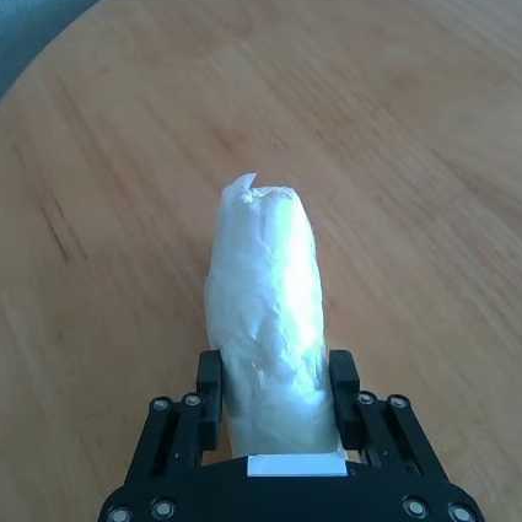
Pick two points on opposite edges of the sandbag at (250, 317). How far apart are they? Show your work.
Physical size ≈ 4.1 cm
Edge pixels: (207, 323), (321, 309)
Size in pixels = √((321 - 207)² + (323 - 309)²) = 115 px
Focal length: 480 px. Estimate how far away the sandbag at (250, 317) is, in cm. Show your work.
Depth = focal length · physical size / size in pixels = 480 · 4.1 / 115 = 17.1 cm
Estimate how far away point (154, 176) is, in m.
0.260
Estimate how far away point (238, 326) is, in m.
0.166
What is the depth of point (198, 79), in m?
0.295
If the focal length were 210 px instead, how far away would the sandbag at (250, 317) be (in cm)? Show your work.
Depth = focal length · physical size / size in pixels = 210 · 4.1 / 115 = 7.5 cm
